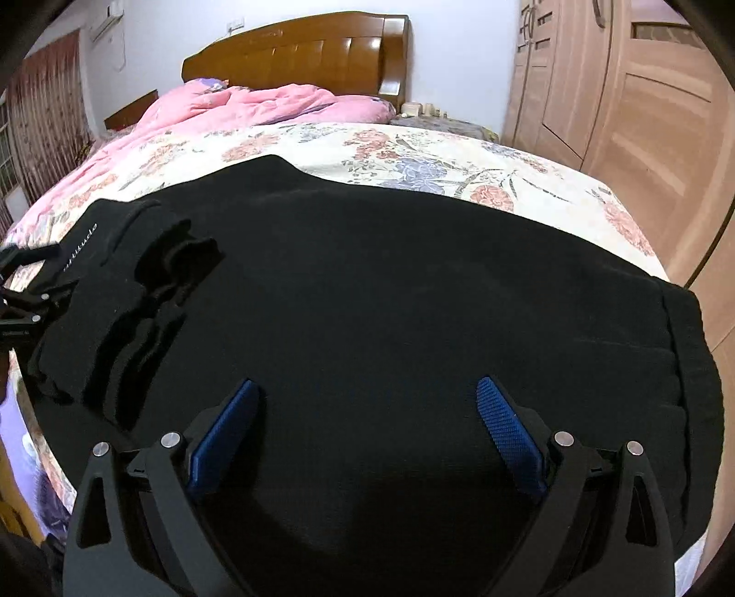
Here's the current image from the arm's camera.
(1) Depth of the floral-sheeted bed @ (414, 156) from the viewer?
Solution: 30.3 cm
(2) Depth of the spot at (171, 249) from the viewer?
Solution: 13.8 cm
(3) closer to camera: the spot at (190, 435) or the black knit pants @ (391, 284)?
Solution: the spot at (190, 435)
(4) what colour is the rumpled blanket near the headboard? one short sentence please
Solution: the blanket is pink.
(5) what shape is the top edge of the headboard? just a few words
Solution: gently curved, like a low arch
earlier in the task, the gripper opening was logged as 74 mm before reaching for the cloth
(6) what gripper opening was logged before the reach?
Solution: 74 mm
(7) What depth would a depth sensor at the camera report for the spot at (369, 222)?
Solution: 17.7 cm
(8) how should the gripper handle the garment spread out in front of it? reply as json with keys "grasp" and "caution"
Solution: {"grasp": "pinch a raised fold or an edge of the fabric and lift slowly", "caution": "avoid catching the bed sheet underneath"}
